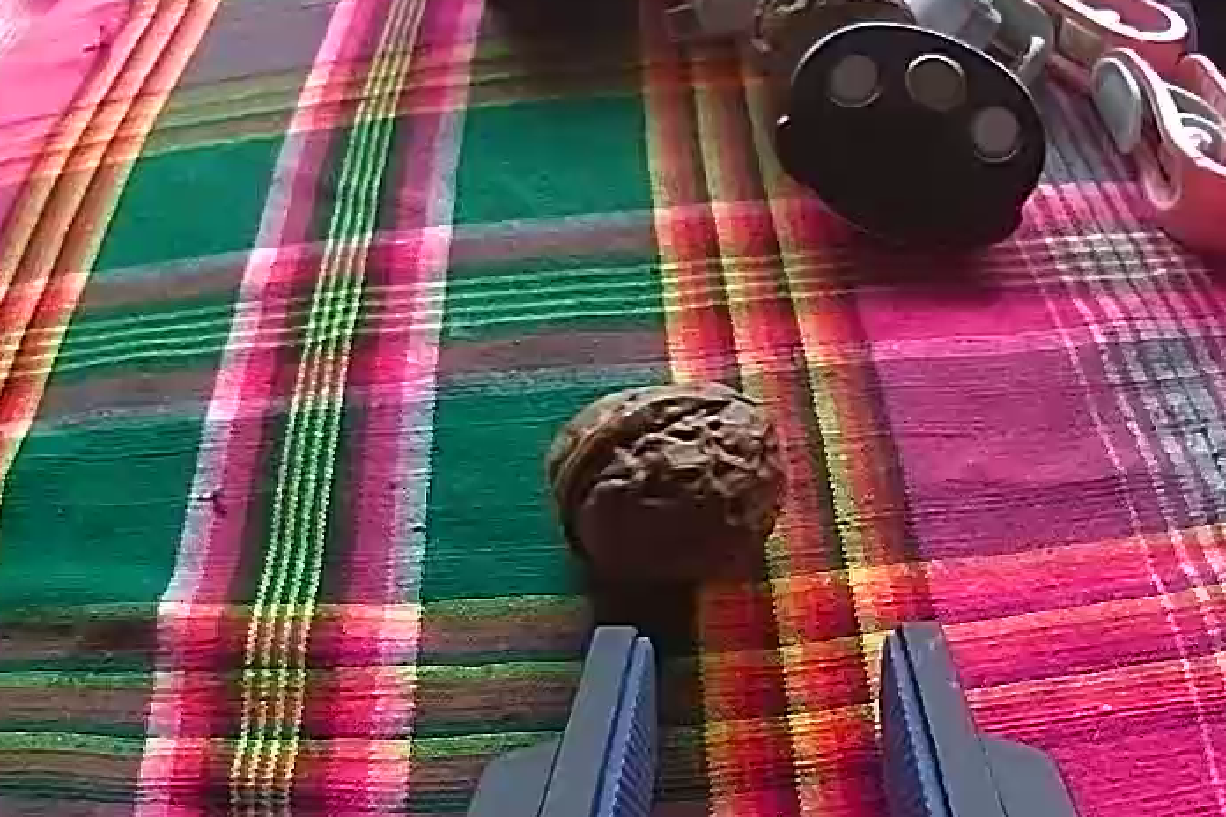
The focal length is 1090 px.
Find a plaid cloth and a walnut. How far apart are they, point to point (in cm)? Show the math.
Plaid cloth: pixel (73, 532), depth ≈ 14.3 cm
Walnut: pixel (659, 476), depth ≈ 12.7 cm
Difference across the image ≈ 9.6 cm
Depth difference = 14.3 - 12.7 = 1.6 cm
Distance = √(difference across the image² + depth difference²) = √(9.6² + 1.6²) = 9.7 cm
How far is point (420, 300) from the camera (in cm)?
17.6
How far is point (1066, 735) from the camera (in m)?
0.13
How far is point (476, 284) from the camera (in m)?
0.18
